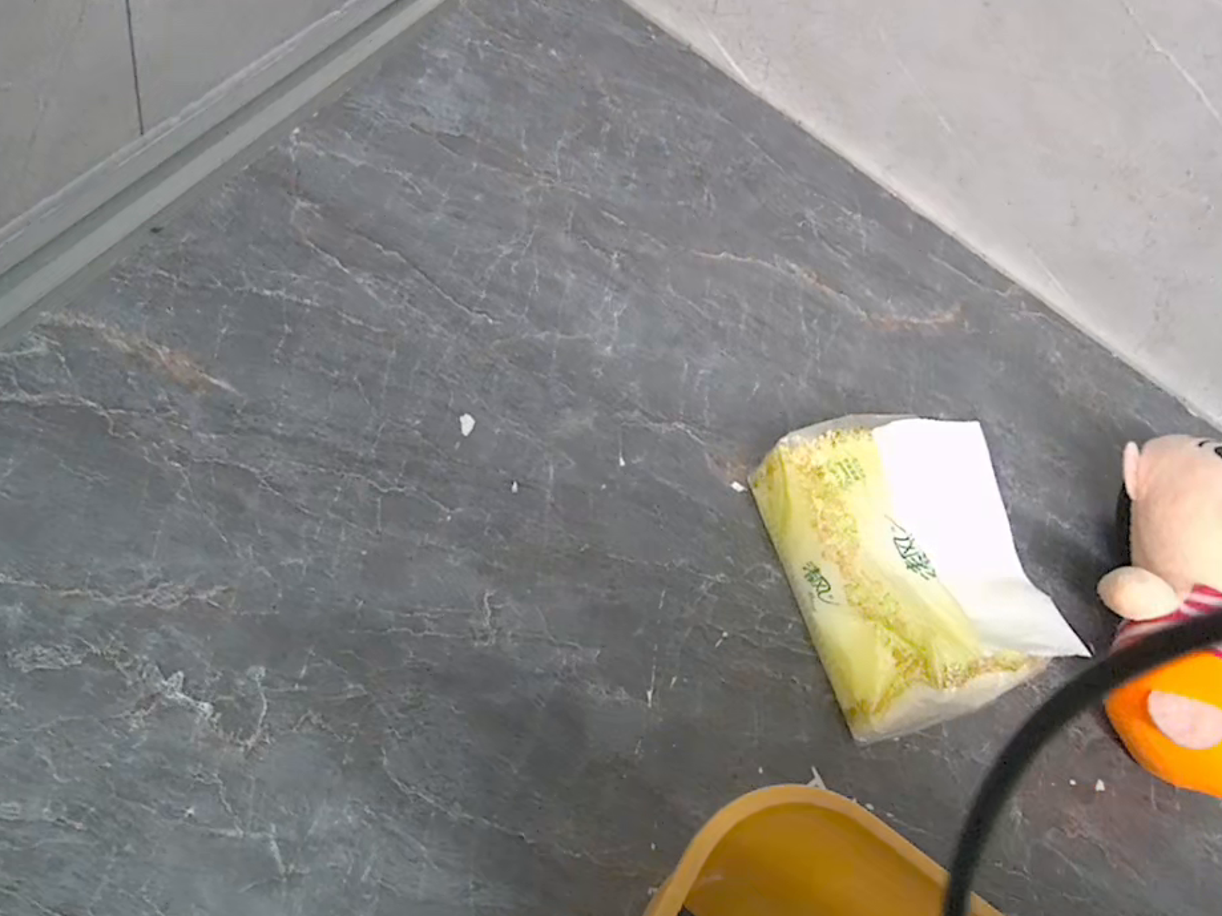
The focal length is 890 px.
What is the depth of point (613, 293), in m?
0.453
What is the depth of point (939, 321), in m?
0.536
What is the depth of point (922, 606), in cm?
36.7
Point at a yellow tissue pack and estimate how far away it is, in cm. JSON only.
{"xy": [928, 620], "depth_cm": 36.4}
